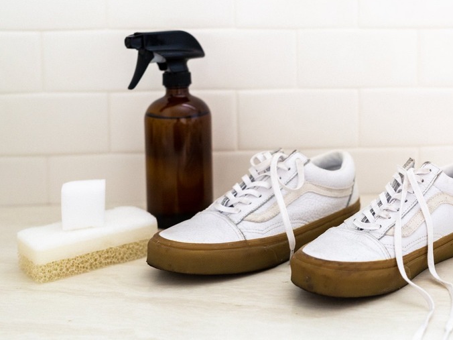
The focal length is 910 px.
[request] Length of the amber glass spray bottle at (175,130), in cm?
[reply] 20.7
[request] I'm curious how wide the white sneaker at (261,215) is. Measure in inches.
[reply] 3.6
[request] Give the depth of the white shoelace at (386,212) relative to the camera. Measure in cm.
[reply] 85.8
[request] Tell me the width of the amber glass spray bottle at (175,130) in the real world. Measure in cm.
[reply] 7.1
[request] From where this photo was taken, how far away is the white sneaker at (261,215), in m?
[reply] 0.894
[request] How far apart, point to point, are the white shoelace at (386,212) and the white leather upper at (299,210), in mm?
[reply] 99
